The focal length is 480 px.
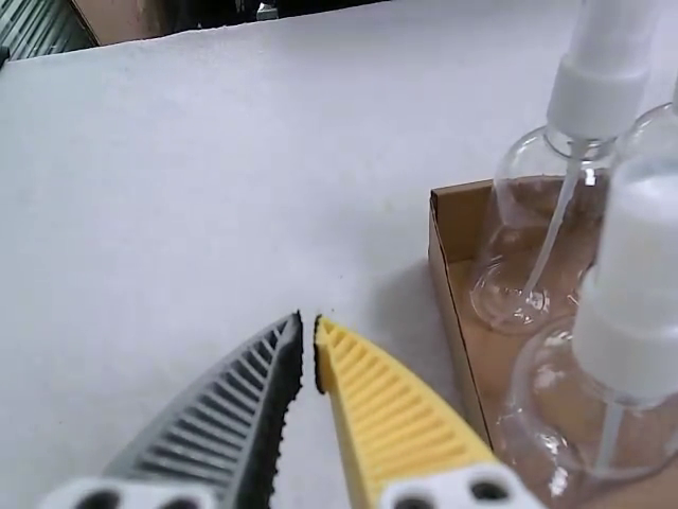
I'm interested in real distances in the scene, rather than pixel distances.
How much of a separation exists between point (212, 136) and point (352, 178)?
11.1 centimetres

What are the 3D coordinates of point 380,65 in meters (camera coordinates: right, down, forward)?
(0.032, -0.144, 0.361)

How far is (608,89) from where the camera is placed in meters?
0.124

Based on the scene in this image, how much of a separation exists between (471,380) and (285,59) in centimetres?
30.6

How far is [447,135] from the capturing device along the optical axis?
0.306 metres

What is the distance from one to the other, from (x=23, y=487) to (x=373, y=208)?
0.214 metres

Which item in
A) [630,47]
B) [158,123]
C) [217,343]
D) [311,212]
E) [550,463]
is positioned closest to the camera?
[630,47]

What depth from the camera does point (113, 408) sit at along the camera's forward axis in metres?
0.223

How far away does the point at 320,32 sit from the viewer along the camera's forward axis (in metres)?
0.400

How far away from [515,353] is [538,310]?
2.4 cm

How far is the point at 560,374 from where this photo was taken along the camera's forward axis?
204 millimetres

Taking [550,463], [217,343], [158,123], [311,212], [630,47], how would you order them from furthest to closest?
[158,123] → [311,212] → [217,343] → [550,463] → [630,47]

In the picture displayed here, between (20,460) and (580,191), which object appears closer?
(580,191)

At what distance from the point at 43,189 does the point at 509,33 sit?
35.2cm

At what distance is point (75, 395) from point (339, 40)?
12.40 inches

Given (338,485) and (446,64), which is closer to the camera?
(338,485)

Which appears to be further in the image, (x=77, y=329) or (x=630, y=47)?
(x=77, y=329)

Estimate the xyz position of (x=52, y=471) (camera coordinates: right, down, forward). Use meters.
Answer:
(-0.125, 0.094, 0.209)

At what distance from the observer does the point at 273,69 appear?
0.375 meters

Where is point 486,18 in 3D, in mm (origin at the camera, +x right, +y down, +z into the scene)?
(118, -189, 382)

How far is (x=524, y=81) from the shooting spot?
0.329 m

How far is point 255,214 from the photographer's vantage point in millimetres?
285

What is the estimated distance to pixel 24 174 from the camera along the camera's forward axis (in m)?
0.332
